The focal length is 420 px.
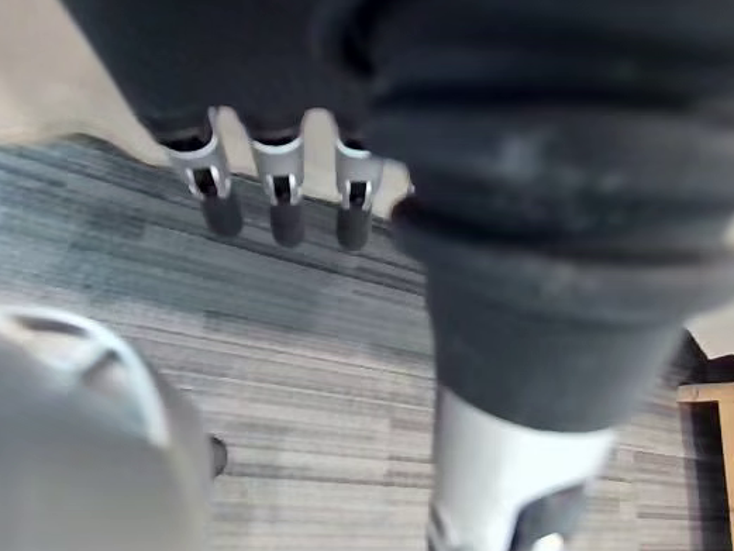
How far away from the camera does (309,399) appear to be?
23.03 inches

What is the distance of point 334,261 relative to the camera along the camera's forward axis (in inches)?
25.35

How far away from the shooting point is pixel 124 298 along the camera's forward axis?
0.51 metres

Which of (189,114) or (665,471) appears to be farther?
(665,471)

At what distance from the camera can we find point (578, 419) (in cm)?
5.9

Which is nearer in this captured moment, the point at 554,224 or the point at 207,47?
the point at 554,224

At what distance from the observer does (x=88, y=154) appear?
1.724 ft

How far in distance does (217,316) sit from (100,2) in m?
0.52

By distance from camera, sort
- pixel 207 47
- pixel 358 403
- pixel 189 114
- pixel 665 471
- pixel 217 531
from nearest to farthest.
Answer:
pixel 207 47 → pixel 189 114 → pixel 217 531 → pixel 358 403 → pixel 665 471

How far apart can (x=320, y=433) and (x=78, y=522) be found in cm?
50.3

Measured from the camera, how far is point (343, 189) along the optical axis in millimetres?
171

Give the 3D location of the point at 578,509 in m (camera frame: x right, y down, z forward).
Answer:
(0.033, 0.037, 0.068)

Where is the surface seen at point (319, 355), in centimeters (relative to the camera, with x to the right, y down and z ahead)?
(-6.9, 11.5, 60.3)

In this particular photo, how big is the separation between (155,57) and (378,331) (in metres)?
0.59

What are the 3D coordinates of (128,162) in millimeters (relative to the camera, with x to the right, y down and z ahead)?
(-309, -146, 544)

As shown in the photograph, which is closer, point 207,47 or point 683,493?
point 207,47

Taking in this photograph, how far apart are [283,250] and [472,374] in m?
0.57

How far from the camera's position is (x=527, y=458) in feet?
0.20

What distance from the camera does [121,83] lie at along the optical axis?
0.09 metres

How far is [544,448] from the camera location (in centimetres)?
6.0

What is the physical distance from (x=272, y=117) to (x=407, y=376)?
0.61 metres

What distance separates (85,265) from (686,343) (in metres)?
1.17

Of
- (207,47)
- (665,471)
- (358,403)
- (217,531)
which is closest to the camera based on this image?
(207,47)
